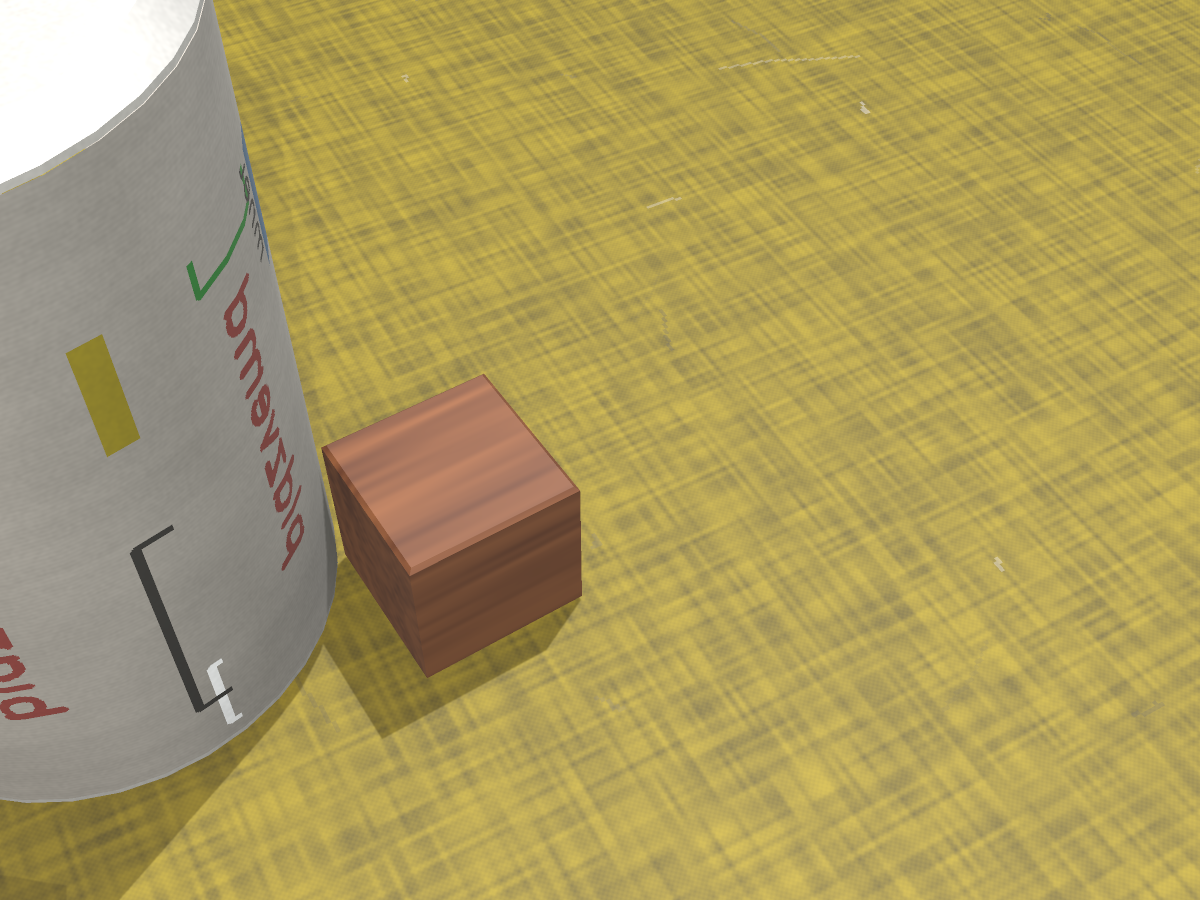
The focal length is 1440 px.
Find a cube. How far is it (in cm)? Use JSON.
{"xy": [457, 522], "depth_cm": 20.4}
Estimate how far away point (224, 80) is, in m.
0.16
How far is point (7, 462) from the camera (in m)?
0.15
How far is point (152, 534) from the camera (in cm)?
17.1
